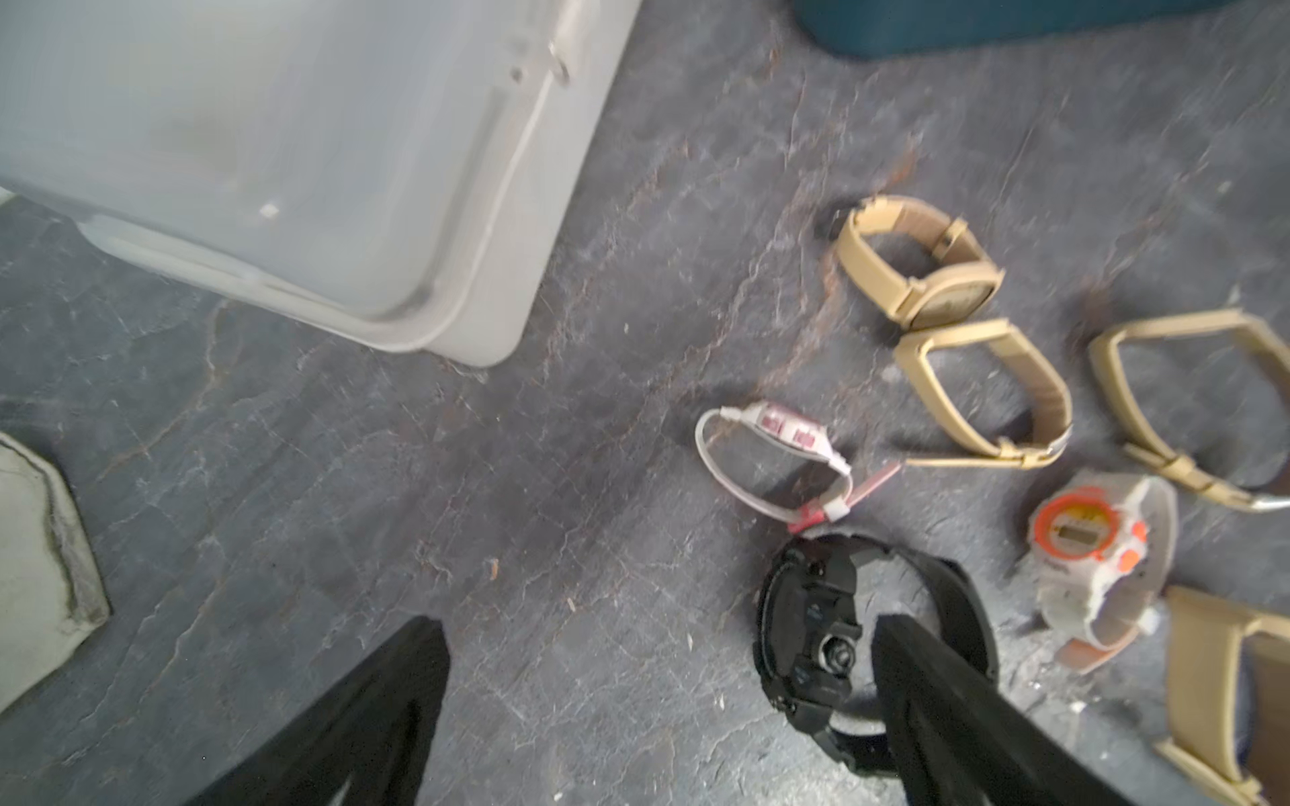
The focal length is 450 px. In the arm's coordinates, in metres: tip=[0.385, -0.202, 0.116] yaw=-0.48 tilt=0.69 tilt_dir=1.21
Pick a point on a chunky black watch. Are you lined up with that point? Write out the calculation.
Chunky black watch: at (808, 625)
Spot straight below the gripper: (676, 569)
Error right in the image: about 0.045 m
Error up in the image: about -0.009 m
Image right, in the arm's axes = (cos(yaw), sin(yaw)) = (cos(-0.48), sin(-0.48)) = (0.887, -0.462)
Image up, in the arm's axes = (-sin(yaw), cos(yaw)) = (0.462, 0.887)
Move = error right * image right + error up * image up = 0.045 * (0.887, -0.462) + (-0.009) * (0.462, 0.887) = (0.036, -0.029) m
Target = tip + move = (0.385, -0.202) + (0.036, -0.029) = (0.421, -0.231) m
Length of the move = sqrt(0.036^2 + (-0.029)^2) = 0.046 m
Lined up (within 0.02 m)? 0.046 >= 0.02, so no
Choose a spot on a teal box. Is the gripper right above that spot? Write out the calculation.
Teal box: at (871, 29)
Spot straight below the gripper: (676, 569)
Error right in the image: about 0.096 m
Error up in the image: about 0.226 m
Image right, in the arm's axes = (cos(yaw), sin(yaw)) = (cos(-0.48), sin(-0.48)) = (0.887, -0.462)
Image up, in the arm's axes = (-sin(yaw), cos(yaw)) = (0.462, 0.887)
Move = error right * image right + error up * image up = 0.096 * (0.887, -0.462) + 0.226 * (0.462, 0.887) = (0.190, 0.156) m
Target = tip + move = (0.385, -0.202) + (0.190, 0.156) = (0.575, -0.046) m
Length of the move = sqrt(0.190^2 + 0.156^2) = 0.246 m
Lined up (within 0.02 m)? 0.246 >= 0.02, so no
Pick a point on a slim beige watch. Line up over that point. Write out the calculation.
Slim beige watch: at (934, 300)
Spot straight below the gripper: (676, 569)
Error right in the image: about 0.107 m
Error up in the image: about 0.101 m
Image right, in the arm's axes = (cos(yaw), sin(yaw)) = (cos(-0.48), sin(-0.48)) = (0.887, -0.462)
Image up, in the arm's axes = (-sin(yaw), cos(yaw)) = (0.462, 0.887)
Move = error right * image right + error up * image up = 0.107 * (0.887, -0.462) + 0.101 * (0.462, 0.887) = (0.142, 0.040) m
Target = tip + move = (0.385, -0.202) + (0.142, 0.040) = (0.527, -0.162) m
Length of the move = sqrt(0.142^2 + 0.040^2) = 0.148 m
Lined up before the move (within 0.02 m)? 0.148 >= 0.02, so no
